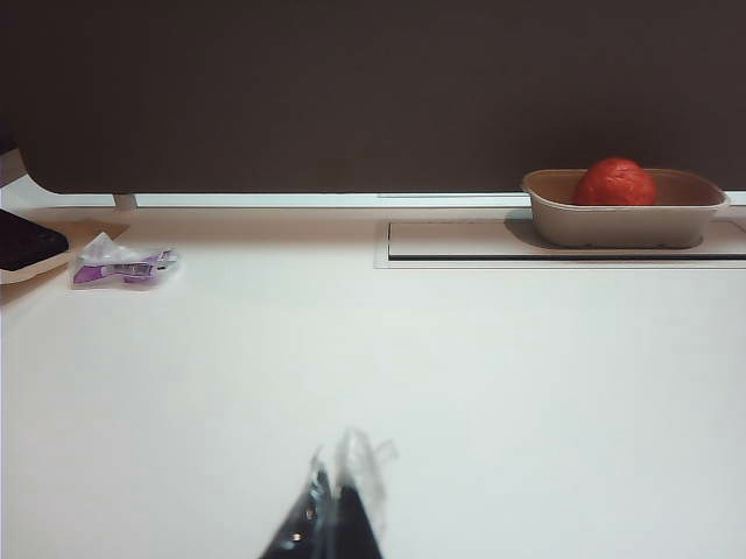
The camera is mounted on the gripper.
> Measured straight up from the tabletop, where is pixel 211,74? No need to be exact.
approximately 6 in
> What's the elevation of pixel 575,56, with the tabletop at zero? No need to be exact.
approximately 7 in
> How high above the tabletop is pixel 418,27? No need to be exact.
approximately 8 in
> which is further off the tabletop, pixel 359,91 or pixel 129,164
pixel 359,91
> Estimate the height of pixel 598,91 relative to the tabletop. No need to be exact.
approximately 5 in
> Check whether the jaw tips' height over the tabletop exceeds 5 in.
yes
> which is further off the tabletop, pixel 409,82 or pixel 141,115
pixel 409,82
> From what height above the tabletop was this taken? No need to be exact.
approximately 9 in
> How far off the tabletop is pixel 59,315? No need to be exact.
approximately 0 in
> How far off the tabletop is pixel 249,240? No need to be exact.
approximately 0 in
